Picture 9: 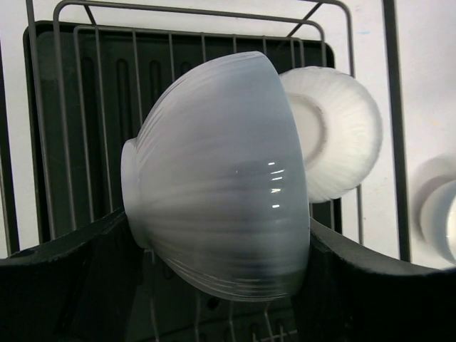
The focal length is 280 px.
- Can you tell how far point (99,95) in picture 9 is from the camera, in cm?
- 25.3 centimeters
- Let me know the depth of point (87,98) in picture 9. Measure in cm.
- 25.0 centimeters
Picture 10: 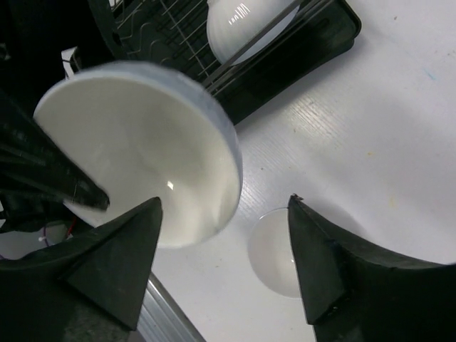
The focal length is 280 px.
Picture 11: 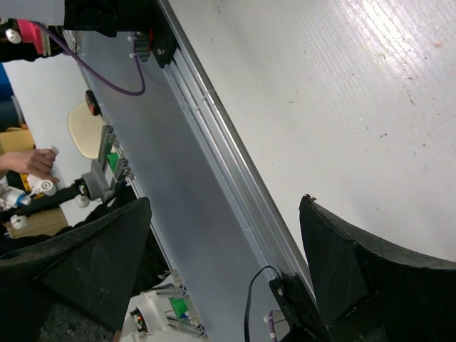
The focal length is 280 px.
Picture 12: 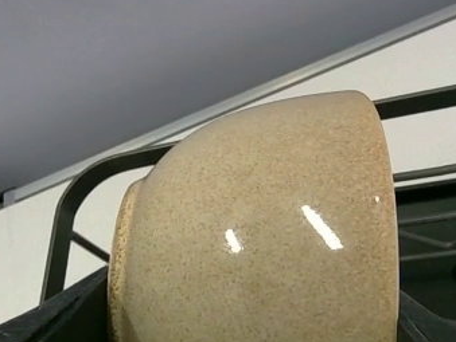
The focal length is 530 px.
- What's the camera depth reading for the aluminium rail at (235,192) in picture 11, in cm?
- 45.7 centimeters
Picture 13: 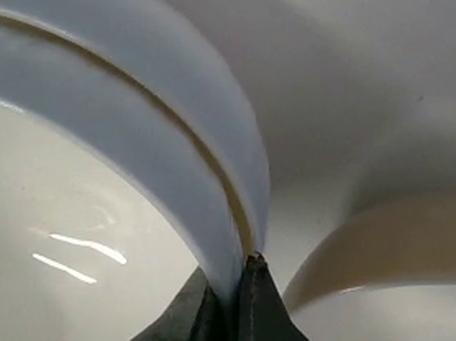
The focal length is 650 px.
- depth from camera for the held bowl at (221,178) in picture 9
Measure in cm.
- 9.1 centimeters
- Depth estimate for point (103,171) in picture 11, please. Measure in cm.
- 108.9 centimeters
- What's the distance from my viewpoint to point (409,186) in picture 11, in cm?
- 24.7 centimeters
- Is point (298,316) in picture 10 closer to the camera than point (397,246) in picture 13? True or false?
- False
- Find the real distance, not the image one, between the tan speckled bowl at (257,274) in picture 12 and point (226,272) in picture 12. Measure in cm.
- 0.6 centimeters
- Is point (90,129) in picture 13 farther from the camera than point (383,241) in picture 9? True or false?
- False
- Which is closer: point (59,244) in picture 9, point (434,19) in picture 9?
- Point (59,244) in picture 9
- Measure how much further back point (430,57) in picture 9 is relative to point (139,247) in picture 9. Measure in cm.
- 27.6 centimeters
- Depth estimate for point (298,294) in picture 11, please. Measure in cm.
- 40.4 centimeters
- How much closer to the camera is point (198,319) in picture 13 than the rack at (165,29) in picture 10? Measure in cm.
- 33.5 centimeters
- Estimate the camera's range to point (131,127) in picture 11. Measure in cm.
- 75.9 centimeters
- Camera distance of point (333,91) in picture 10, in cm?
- 39.5 centimeters
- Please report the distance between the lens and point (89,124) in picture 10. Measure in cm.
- 15.6 centimeters
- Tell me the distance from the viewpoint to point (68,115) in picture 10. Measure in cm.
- 14.7 centimeters
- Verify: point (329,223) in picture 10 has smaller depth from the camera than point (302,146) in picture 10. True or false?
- True
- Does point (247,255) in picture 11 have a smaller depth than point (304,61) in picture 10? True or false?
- False
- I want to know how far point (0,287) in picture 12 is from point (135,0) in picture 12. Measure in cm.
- 21.4 centimeters
